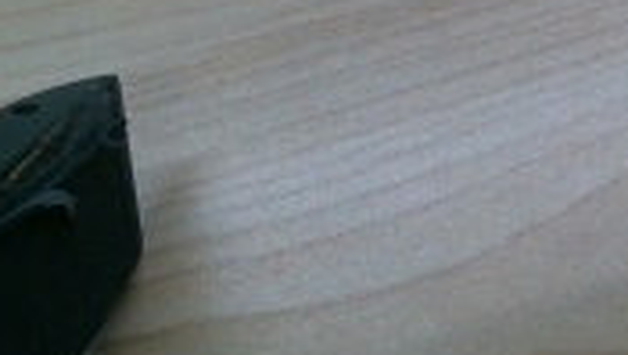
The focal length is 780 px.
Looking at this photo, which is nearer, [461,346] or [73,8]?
[461,346]

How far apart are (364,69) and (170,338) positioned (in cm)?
4.1

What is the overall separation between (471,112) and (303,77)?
0.023 m

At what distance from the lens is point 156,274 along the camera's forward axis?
4.00 inches

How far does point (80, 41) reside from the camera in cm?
11.4

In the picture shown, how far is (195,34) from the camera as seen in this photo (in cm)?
11.1

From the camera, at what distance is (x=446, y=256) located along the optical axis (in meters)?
0.096

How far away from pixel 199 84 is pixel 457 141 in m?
0.036

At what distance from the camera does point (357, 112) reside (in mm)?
104

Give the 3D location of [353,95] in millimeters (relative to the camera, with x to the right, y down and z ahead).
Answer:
(6, -11, 105)

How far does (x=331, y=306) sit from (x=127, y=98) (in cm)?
4.0

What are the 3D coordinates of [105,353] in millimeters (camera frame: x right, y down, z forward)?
(-24, 20, 100)

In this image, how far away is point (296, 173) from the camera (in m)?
0.103

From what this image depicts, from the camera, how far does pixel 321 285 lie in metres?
0.098

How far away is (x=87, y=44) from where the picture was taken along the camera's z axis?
11.3 centimetres

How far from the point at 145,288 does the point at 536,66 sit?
0.057 meters

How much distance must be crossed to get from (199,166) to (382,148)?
0.024 meters

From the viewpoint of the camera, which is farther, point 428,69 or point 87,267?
point 428,69

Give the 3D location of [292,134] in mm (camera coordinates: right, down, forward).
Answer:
(-2, -6, 104)

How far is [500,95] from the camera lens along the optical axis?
0.101 meters
